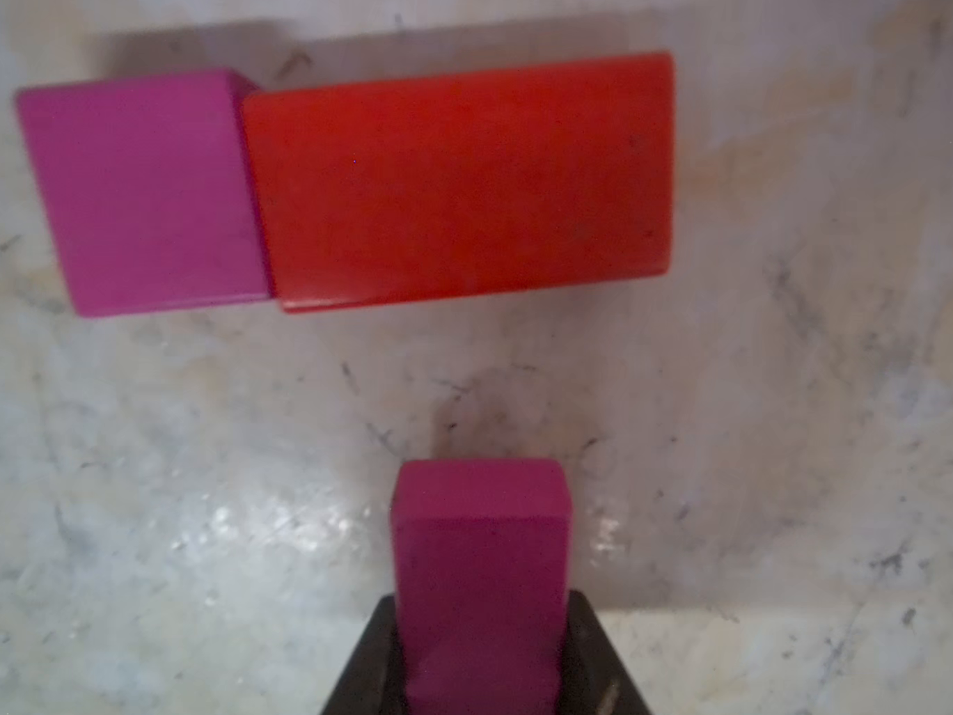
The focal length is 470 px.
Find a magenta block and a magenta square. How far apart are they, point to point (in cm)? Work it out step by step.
Magenta block: at (481, 535), depth: about 7.5 cm
Magenta square: at (143, 190), depth: about 6.9 cm
Difference in the image plane: about 7.0 cm
Depth difference = 7.5 - 6.9 = 0.6 cm
Distance = sqrt(difference in the image plane^2 + depth difference^2) = sqrt(7.0^2 + 0.6^2) = 7.0 cm
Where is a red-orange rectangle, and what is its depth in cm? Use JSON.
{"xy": [463, 176], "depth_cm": 7.0}
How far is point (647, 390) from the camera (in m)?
0.09
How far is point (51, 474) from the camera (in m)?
0.10
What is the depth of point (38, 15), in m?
0.08
